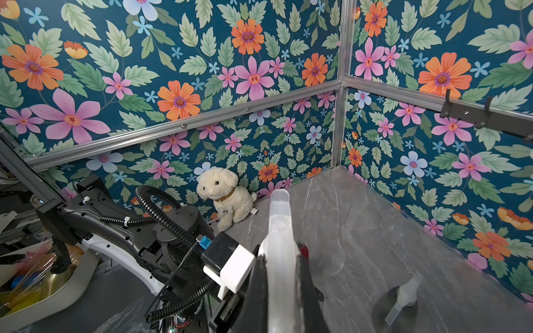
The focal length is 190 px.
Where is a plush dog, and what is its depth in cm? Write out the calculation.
Location: (217, 186)
Opposite edges: (212, 168), (242, 219)
Apparent size = √((242 − 212)² + (219 − 168)²) = 59 px
Actual size ≈ 22.2 cm
Depth = focal length × actual size / apparent size = 190 × 22.2 / 59 = 71.5 cm
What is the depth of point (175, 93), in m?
0.559
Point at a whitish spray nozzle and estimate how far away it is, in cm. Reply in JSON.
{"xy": [408, 289], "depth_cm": 35.1}
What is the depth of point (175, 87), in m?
0.552
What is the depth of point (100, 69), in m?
0.469
